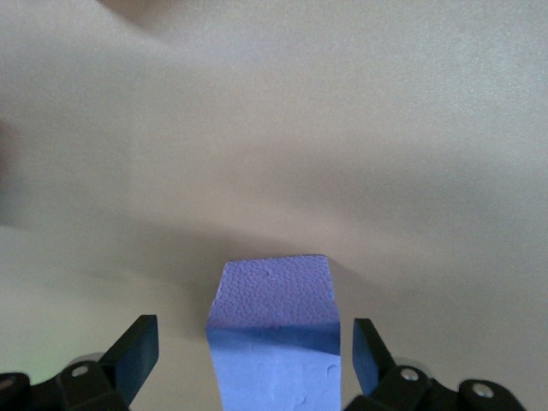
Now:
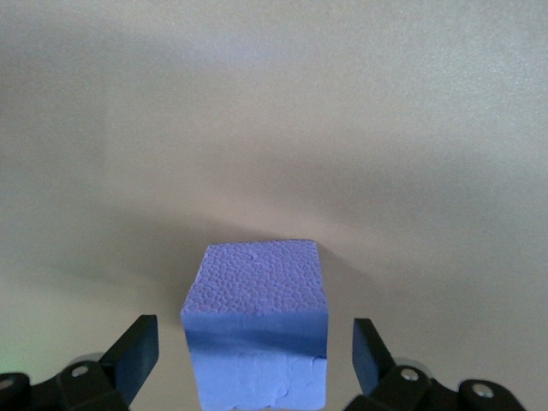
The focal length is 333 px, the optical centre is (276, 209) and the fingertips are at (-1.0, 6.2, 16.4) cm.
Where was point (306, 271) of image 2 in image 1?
[318, 286]
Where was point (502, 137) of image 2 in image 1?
[502, 138]
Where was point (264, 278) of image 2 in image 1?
[279, 293]
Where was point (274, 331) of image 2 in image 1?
[290, 342]
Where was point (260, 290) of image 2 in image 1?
[277, 304]
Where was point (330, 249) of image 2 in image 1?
[340, 263]
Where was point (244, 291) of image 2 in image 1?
[262, 306]
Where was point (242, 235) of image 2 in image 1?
[258, 251]
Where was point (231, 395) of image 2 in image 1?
[252, 402]
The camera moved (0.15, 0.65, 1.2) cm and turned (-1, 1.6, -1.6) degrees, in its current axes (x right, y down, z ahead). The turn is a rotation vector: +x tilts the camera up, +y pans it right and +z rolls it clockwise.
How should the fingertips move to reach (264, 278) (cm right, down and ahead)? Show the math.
Same point in image 1: (279, 293)
Lens distortion: small
Corrected for the turn = (279, 293) rotated by (1, -1.6, 1.6) degrees = (267, 287)
Parallax in y = 287 - 278 = 9 px, too small to triangulate
Depth by eye ~ 15.3 cm
Right of the camera = (x - centre x) * depth / focal length = (264 - 276) * 15.3 / 333 = -0.6 cm
Down from the camera = (y - centre y) * depth / focal length = (278 - 209) * 15.3 / 333 = 3.2 cm
Offset = (right, down, depth) - fingertips = (-0.6, 3.2, 15.3) - (-1.0, 6.2, 16.4) = (0.4, -3.0, -1.1) cm
Is that point where the fingertips would close? no
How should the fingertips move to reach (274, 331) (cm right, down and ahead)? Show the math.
Same point in image 1: (290, 342)
Lens distortion: small
Corrected for the turn = (290, 342) rotated by (1, -1.6, 1.6) degrees = (277, 335)
Parallax in y = 335 - 331 = 4 px, too small to triangulate
Depth by eye ~ 13.4 cm
Right of the camera = (x - centre x) * depth / focal length = (274 - 276) * 13.4 / 333 = -0.1 cm
Down from the camera = (y - centre y) * depth / focal length = (331 - 209) * 13.4 / 333 = 4.9 cm
Offset = (right, down, depth) - fingertips = (-0.1, 4.9, 13.4) - (-1.0, 6.2, 16.4) = (0.9, -1.3, -3.0) cm
Is that point where the fingertips would close? maybe
